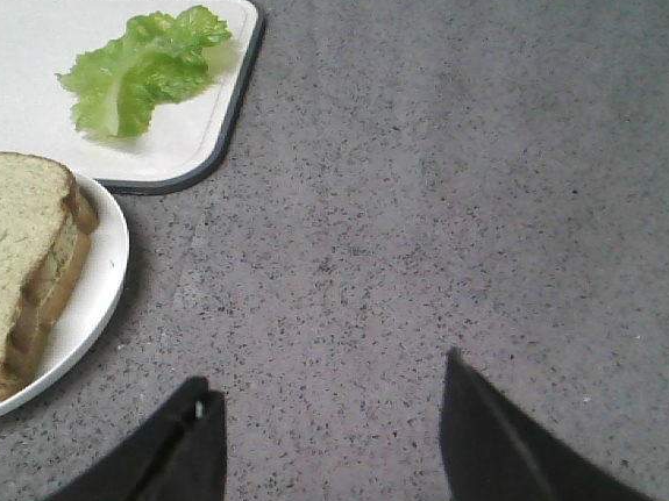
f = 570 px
The along-axis distance from the fingertips to the bread seen at 23,221 works out to 20.1 cm.
The along-axis distance from the fingertips to the green leaf seen at 152,66 works out to 35.3 cm.
The along-axis distance from the fingertips to the plate seen at 95,294 works out to 19.5 cm.
Aligning the TCP with the bread seen at 23,221 requires a shift to the left.
